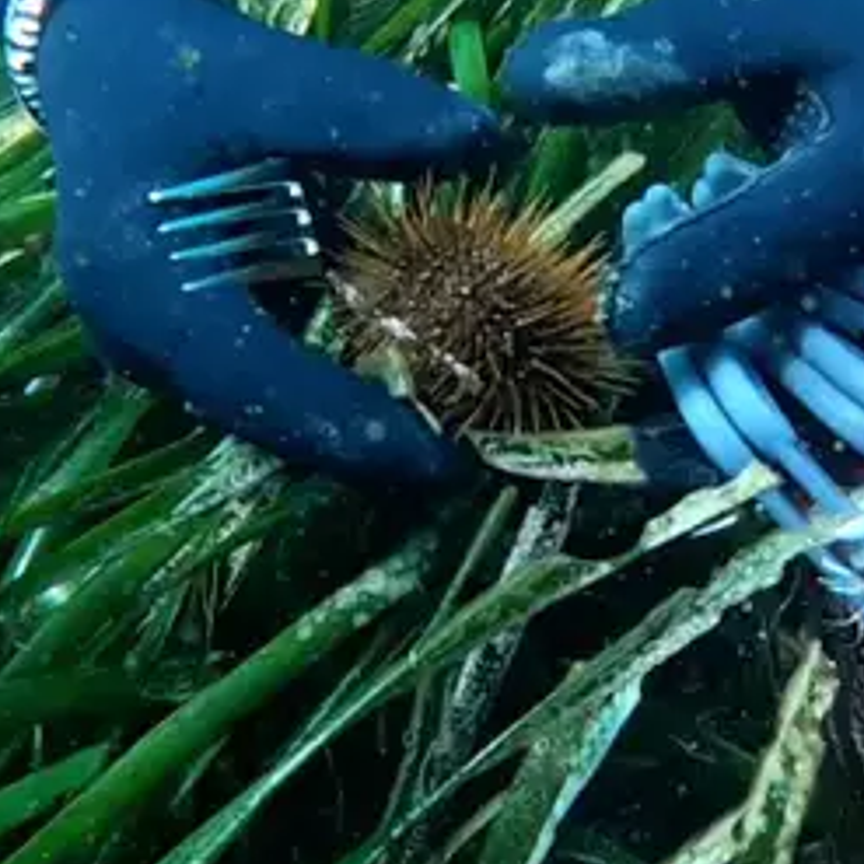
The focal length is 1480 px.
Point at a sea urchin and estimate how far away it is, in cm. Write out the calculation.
Location: (480, 313)
Endpoints: (348, 225), (610, 397)
Size in pixels = √((610 - 348)² + (397 - 225)²) = 313 px
Actual size ≈ 9.0 cm
Depth = focal length × actual size / size in pixels = 1480 × 9.0 / 313 = 42.6 cm
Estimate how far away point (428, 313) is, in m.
0.422
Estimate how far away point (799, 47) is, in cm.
46.7
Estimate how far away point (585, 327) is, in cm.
43.7
